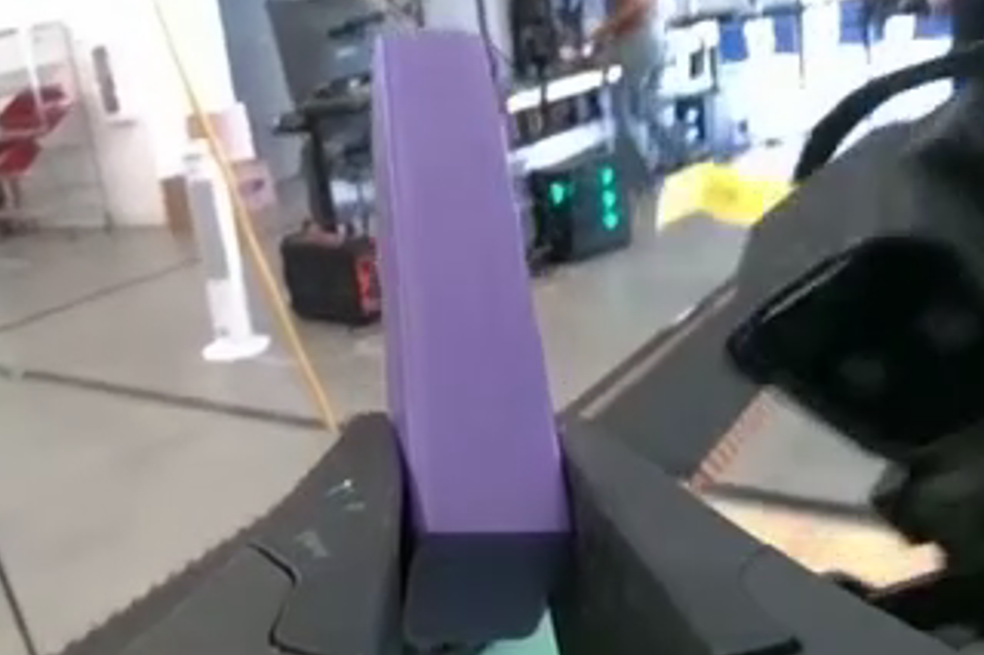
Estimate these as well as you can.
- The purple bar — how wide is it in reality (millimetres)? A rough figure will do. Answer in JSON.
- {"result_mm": 15}
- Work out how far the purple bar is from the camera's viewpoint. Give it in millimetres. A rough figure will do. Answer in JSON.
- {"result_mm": 106}
